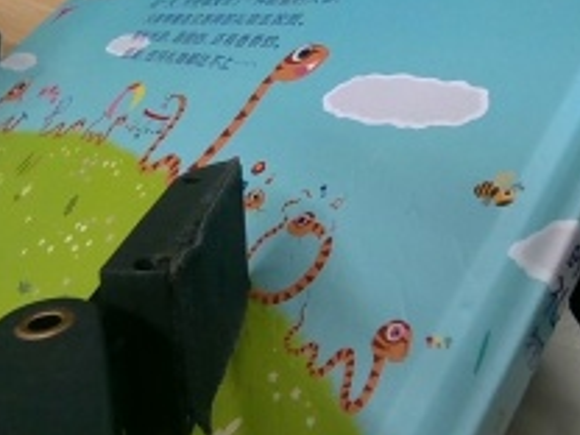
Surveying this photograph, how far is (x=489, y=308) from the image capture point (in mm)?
73

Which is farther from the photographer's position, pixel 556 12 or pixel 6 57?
pixel 6 57

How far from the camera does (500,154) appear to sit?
0.085 meters

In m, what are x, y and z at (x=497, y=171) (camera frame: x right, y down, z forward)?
(0.030, -0.007, 0.084)

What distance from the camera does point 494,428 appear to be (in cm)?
7.1

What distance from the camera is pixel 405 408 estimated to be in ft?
0.234

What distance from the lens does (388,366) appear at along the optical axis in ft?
0.247

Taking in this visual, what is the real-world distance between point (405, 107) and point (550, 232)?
3.8cm

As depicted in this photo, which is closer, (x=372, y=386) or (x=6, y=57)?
(x=372, y=386)

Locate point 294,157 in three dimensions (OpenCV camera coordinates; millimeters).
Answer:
(1, -11, 116)

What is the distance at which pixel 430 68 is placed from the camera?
0.109 m

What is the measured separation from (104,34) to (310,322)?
182 millimetres

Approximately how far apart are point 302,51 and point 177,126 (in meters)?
0.039

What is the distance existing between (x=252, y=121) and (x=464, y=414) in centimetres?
8.8

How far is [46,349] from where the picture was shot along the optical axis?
0.210 feet

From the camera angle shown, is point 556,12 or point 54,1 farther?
point 54,1

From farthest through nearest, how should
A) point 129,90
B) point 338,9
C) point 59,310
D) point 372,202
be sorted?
point 129,90, point 338,9, point 372,202, point 59,310

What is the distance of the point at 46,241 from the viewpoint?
16.0cm

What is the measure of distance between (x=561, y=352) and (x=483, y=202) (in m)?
0.054

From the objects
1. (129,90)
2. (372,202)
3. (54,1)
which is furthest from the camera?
(54,1)

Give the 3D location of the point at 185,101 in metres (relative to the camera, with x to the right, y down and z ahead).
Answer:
(-0.028, -0.032, 0.169)

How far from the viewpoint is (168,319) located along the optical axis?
7.0 cm

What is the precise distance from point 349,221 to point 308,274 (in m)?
0.010
